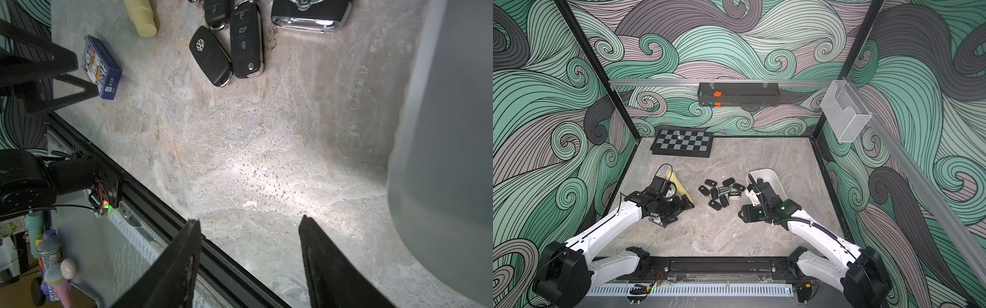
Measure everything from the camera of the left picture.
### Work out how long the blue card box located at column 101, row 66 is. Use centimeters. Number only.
10.8

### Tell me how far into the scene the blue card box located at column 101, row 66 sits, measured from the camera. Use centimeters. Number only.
30.8

